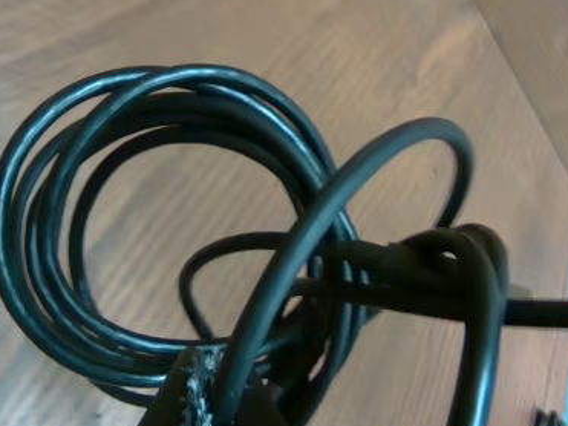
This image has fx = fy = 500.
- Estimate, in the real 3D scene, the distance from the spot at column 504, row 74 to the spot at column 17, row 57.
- 68 cm
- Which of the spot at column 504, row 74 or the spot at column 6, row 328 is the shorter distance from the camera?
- the spot at column 6, row 328
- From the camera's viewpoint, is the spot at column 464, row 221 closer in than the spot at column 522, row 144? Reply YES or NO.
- YES
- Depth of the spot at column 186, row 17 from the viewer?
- 35 cm
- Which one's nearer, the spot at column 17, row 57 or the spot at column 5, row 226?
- the spot at column 5, row 226
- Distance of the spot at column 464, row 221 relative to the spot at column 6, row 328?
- 48 cm
